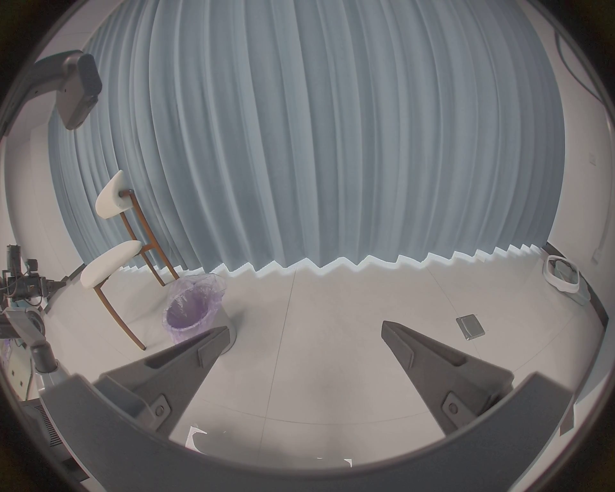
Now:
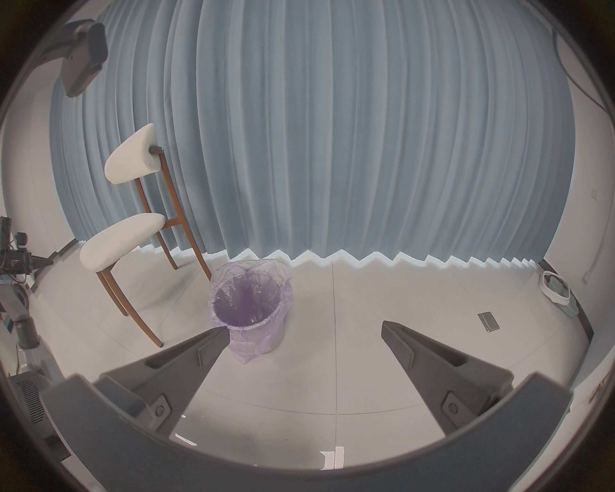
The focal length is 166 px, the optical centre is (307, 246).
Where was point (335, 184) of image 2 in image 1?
[279, 197]
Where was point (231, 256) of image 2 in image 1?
[206, 271]
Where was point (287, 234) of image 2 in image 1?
[247, 248]
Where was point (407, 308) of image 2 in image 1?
[364, 316]
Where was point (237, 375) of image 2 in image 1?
hidden
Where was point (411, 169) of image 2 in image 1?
[354, 168]
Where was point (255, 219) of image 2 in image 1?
[218, 237]
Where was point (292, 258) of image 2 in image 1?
[257, 269]
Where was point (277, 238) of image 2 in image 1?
[245, 252]
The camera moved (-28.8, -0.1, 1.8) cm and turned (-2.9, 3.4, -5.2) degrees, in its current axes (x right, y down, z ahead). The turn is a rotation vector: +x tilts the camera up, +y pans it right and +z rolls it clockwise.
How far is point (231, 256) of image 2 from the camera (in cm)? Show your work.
In image 1: (206, 271)
Lens distortion: too large to triangulate
Depth by eye ≈ 97.3 cm
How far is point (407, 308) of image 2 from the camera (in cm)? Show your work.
In image 1: (364, 316)
Lens distortion: too large to triangulate
Depth by eye ≈ 67.1 cm
